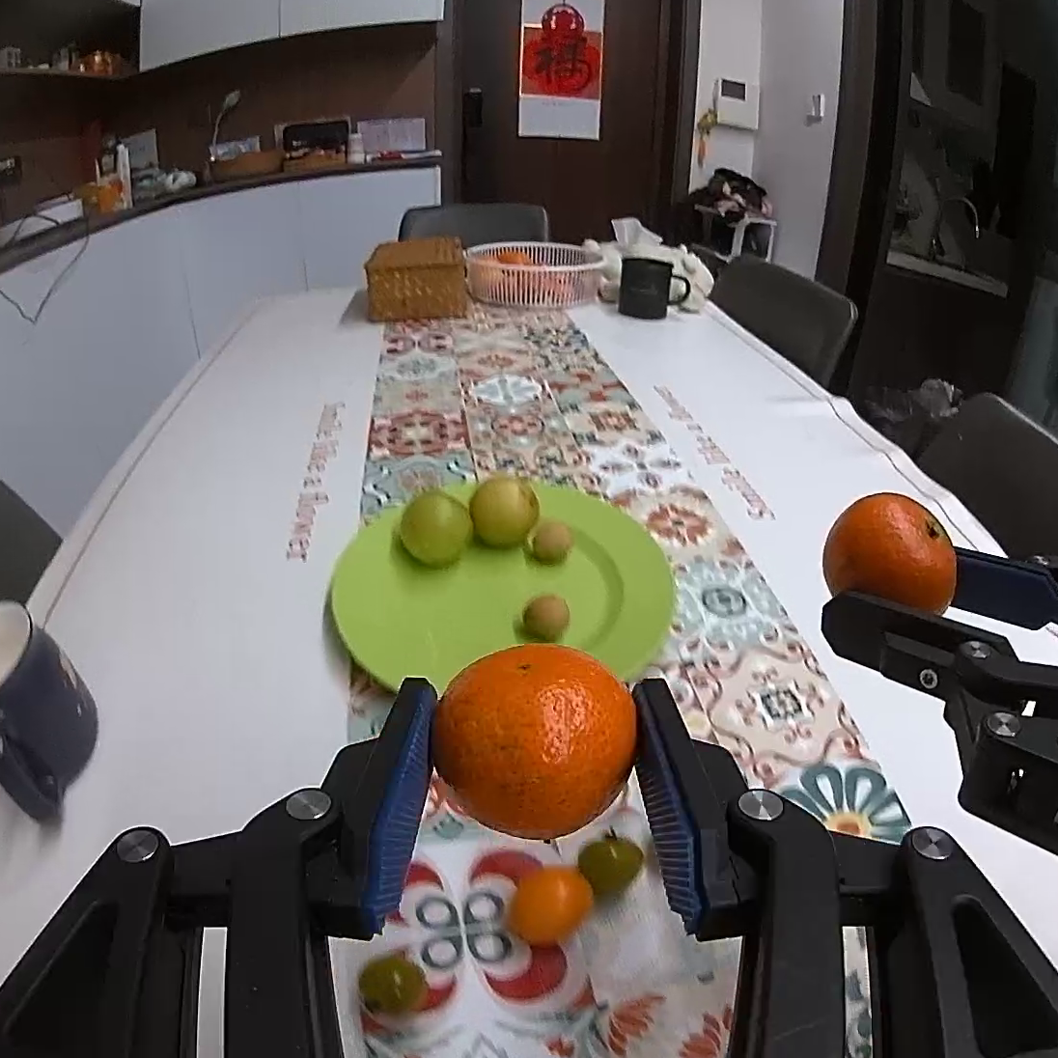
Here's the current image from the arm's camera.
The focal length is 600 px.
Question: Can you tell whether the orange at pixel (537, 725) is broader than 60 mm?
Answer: Nope.

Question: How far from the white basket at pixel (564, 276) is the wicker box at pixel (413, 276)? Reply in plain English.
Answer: Close to 239 mm.

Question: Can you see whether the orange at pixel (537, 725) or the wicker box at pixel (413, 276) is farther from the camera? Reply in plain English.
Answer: The wicker box sits farther back.

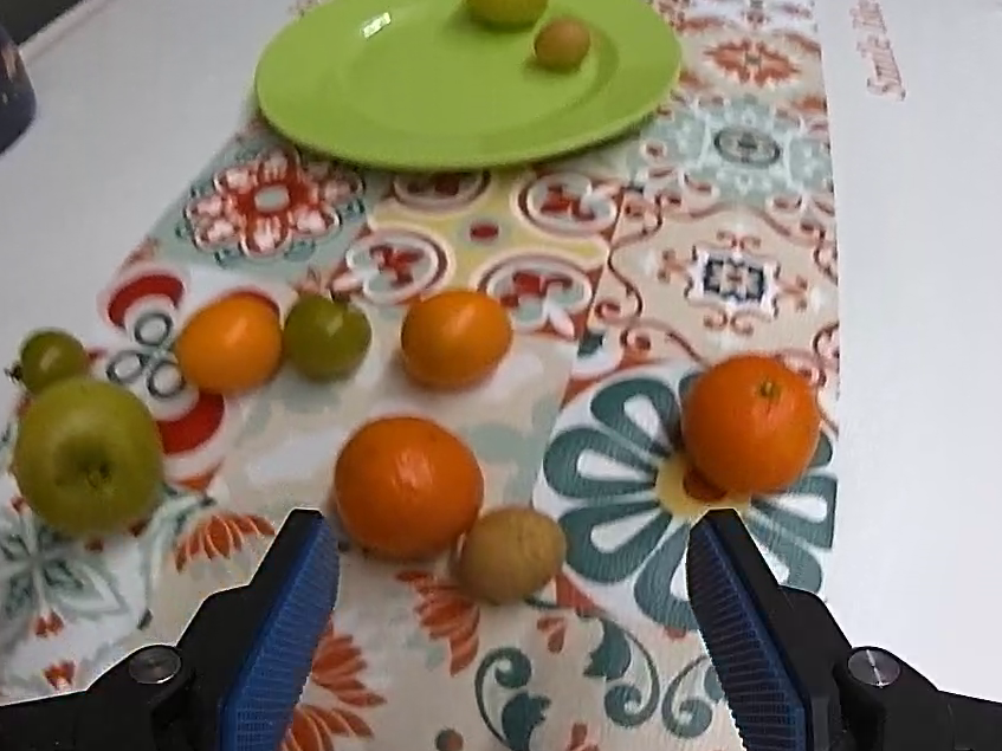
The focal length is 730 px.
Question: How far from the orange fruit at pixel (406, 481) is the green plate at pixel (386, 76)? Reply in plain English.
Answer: Close to 252 mm.

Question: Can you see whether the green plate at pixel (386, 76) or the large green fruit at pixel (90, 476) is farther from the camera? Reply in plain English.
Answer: The green plate sits farther back.

